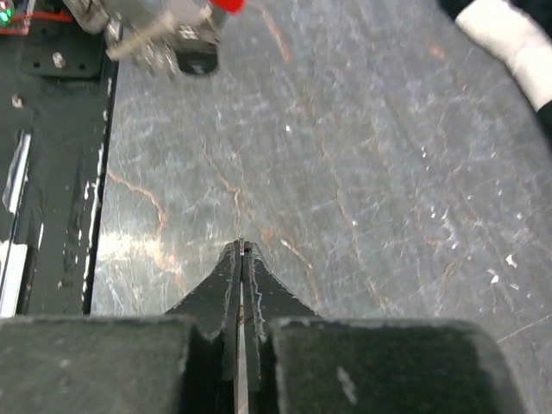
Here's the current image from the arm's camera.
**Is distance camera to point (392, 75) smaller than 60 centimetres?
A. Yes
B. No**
A

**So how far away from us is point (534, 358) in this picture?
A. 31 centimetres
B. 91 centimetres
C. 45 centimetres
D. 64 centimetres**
A

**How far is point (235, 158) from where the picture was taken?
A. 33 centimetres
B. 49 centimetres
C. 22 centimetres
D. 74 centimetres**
A

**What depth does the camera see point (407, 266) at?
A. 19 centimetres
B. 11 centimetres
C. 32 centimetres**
C

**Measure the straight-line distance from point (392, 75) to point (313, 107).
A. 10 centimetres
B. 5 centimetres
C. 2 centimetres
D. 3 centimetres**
A

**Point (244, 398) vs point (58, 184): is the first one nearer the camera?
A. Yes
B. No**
A

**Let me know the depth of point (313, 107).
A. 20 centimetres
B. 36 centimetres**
B

